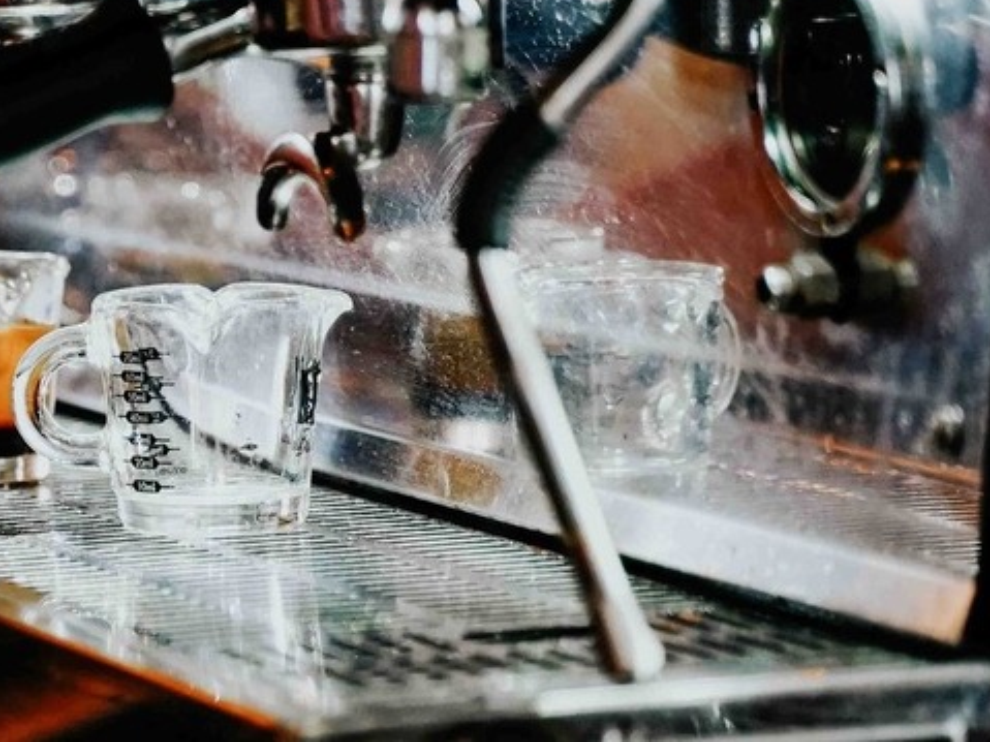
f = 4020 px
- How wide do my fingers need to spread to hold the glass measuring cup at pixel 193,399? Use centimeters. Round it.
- 8 cm or so.
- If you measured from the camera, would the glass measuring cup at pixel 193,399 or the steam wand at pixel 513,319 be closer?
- The steam wand, by the look of it.
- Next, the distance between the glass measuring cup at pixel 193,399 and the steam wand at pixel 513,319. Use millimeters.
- Best guess: 168 mm.
